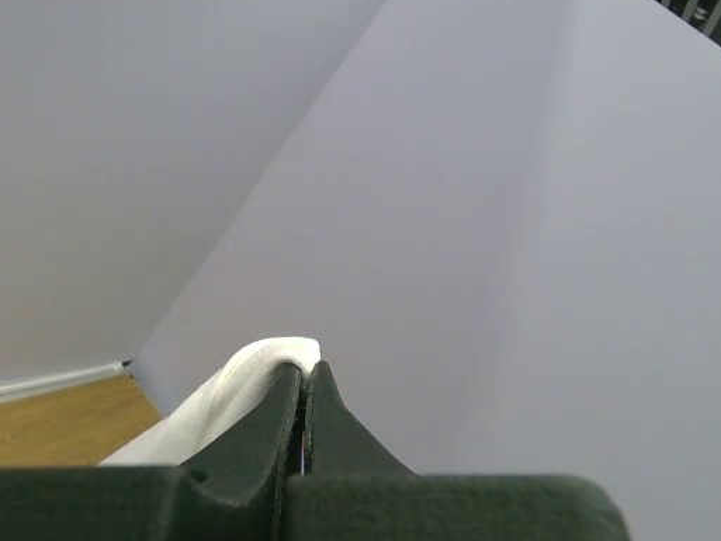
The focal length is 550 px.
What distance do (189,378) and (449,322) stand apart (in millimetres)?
492

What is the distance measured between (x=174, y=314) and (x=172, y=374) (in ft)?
0.37

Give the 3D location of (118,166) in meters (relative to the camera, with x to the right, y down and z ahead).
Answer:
(-0.293, -0.126, 0.657)

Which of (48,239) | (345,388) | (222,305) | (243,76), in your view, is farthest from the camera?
(222,305)

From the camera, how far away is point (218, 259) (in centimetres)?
93.5

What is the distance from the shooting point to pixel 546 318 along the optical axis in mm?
722

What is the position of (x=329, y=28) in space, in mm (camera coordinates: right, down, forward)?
(-43, -328, 764)

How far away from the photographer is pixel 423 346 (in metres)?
0.79

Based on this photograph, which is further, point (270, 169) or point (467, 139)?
point (270, 169)

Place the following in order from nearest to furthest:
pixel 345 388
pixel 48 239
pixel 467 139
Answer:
pixel 48 239 → pixel 467 139 → pixel 345 388

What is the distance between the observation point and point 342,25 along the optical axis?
77.9 cm

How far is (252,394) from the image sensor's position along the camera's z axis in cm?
16.8

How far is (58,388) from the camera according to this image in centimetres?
83.9

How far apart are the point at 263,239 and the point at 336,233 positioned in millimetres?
134

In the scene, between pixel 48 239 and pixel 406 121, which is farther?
pixel 406 121

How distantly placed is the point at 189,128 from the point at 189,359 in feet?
1.46

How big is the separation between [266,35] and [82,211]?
0.31 m

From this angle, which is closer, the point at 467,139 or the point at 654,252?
the point at 654,252

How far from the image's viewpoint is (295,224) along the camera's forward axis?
874 mm

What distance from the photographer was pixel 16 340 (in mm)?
733

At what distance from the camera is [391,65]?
2.632ft

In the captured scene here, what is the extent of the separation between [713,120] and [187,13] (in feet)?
1.93

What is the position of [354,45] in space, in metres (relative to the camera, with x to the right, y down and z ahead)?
(-0.009, -0.330, 0.829)
